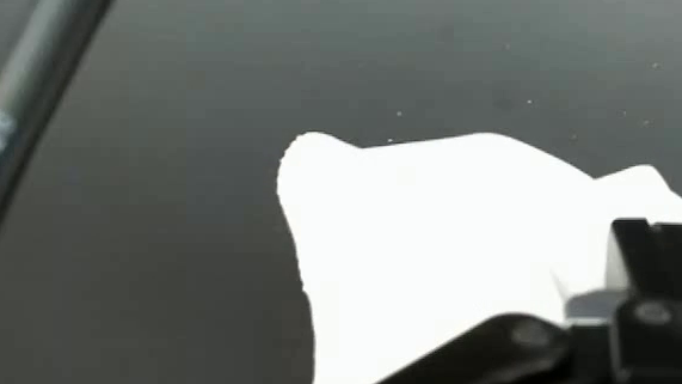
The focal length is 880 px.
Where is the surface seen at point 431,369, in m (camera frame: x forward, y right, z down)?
(0.112, 0.012, 0.023)

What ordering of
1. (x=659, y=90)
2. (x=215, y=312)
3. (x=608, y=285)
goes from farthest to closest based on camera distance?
(x=215, y=312) > (x=659, y=90) > (x=608, y=285)

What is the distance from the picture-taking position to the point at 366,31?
1.442 ft

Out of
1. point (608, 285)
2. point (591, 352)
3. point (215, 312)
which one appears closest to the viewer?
point (591, 352)

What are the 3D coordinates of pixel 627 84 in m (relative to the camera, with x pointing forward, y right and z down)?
(0.431, 0.146, -0.055)

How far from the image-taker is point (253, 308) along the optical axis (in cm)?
45.9

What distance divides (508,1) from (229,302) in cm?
20.6

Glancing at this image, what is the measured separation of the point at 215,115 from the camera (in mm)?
450

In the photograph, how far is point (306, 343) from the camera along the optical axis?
18.04 inches

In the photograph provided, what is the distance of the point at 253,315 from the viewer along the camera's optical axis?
45.9 centimetres

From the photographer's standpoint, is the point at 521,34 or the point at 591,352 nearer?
the point at 591,352

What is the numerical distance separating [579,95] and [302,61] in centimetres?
14.0

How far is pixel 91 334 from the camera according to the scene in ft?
1.53

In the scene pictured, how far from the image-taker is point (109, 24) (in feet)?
1.48

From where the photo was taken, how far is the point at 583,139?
0.44m

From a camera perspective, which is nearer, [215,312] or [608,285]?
[608,285]

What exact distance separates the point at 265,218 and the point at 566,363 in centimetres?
34.3

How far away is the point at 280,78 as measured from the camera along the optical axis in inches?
17.55

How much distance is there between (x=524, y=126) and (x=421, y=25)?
0.07 metres

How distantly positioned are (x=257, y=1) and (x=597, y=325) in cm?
34.2

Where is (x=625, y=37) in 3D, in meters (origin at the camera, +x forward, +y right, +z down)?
(0.428, 0.144, -0.079)

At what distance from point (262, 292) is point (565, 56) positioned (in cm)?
19.5

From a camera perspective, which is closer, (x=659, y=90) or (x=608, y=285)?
(x=608, y=285)
